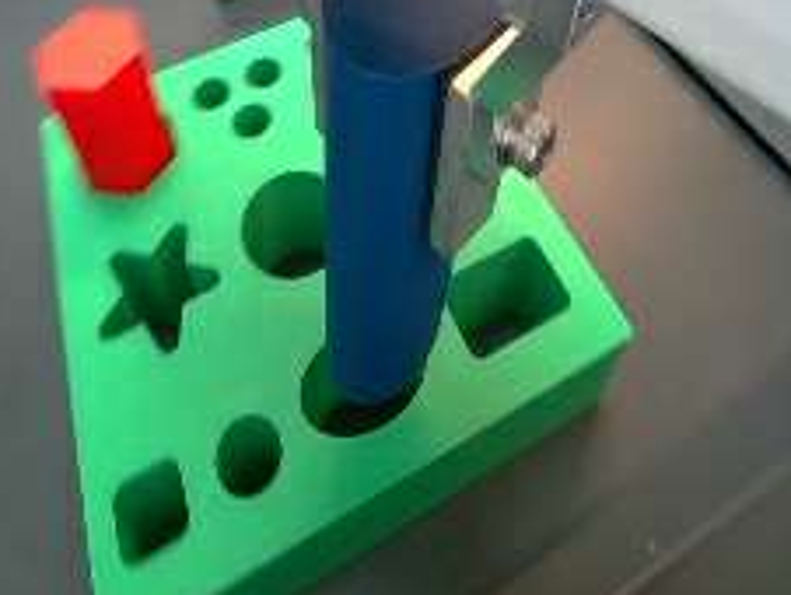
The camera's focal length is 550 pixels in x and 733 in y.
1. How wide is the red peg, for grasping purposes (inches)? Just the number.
1.6
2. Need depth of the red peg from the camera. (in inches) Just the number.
9.8
